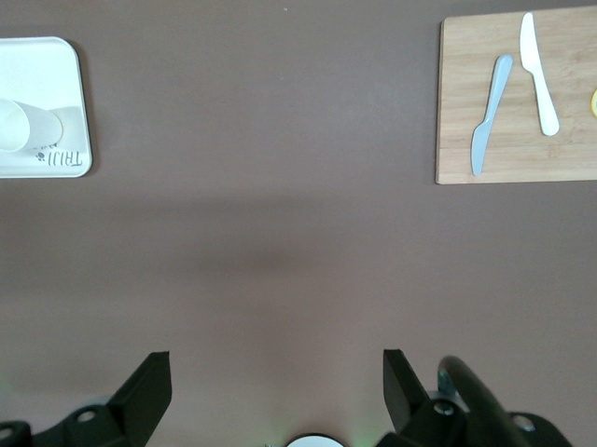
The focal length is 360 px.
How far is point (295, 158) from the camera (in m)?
0.58
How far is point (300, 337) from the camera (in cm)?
64.8
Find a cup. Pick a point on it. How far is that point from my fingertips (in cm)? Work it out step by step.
Where the fingertips would meet: pixel (277, 356), depth ≈ 16.4 cm
Cup: pixel (28, 126), depth ≈ 57.0 cm
Forward = object depth − fingertip depth = 57.0 − 16.4 = 40.6 cm
Right of the fingertips ≈ -42.4 cm
Down from the fingertips ≈ -21.8 cm
Straight-line distance = √(forward² + right² + down²) = √(40.6² + (-42.4)² + (-21.8)²) = 62.6 cm
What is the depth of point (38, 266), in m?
0.67
